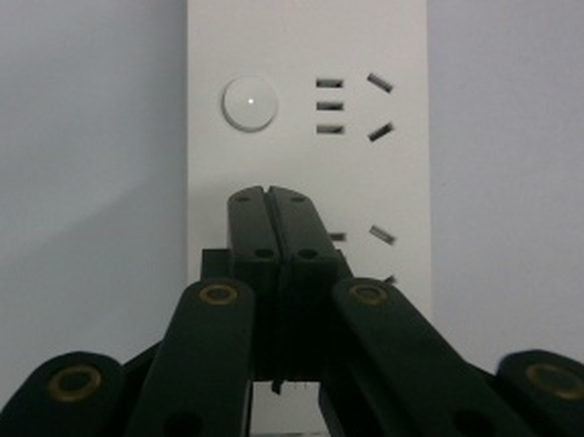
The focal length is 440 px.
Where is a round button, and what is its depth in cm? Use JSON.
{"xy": [248, 103], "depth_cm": 12.0}
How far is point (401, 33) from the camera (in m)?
0.125
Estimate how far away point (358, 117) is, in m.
0.123
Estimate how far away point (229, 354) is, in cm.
6.2
